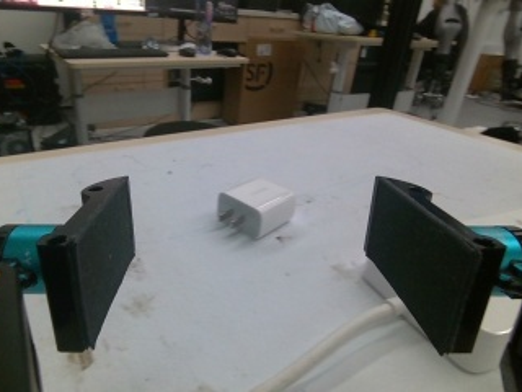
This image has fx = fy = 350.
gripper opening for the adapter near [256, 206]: 62 millimeters
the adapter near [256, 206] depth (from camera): 273 millimeters
